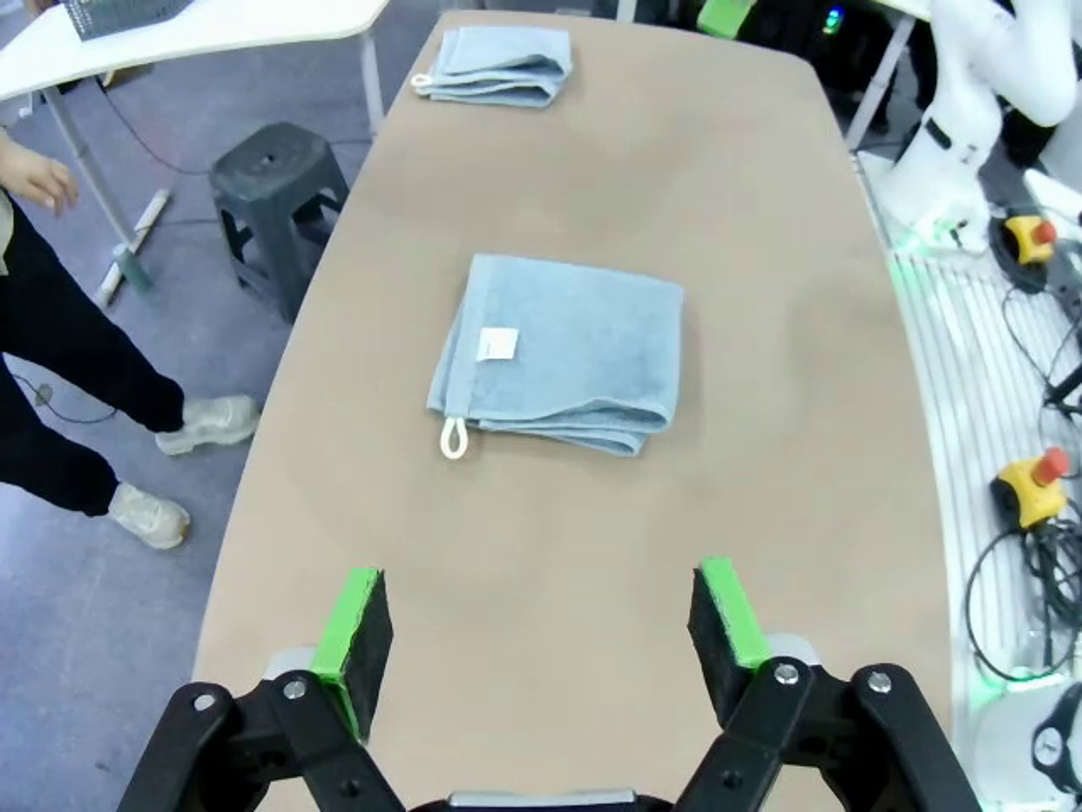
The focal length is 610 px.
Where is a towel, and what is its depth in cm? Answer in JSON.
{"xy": [562, 351], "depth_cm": 51.2}
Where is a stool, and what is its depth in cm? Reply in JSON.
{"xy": [276, 181], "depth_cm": 124.3}
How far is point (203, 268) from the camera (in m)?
1.69
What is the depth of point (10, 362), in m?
1.47
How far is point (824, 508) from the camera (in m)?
0.46
